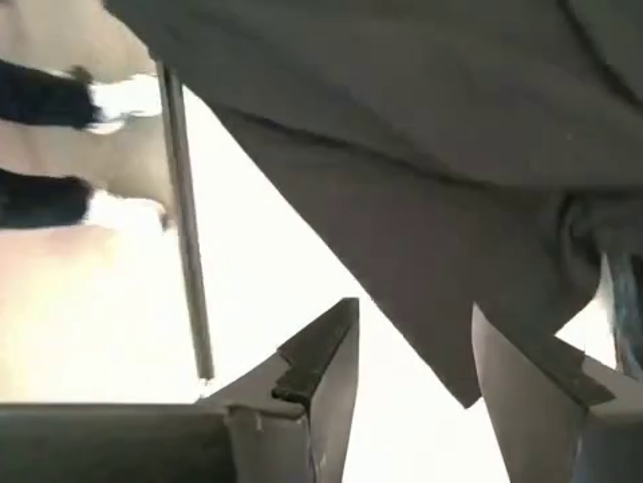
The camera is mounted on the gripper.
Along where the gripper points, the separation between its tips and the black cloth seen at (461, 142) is 21 centimeters.
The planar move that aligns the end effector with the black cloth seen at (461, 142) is 5 centimeters right and 2 centimeters up.
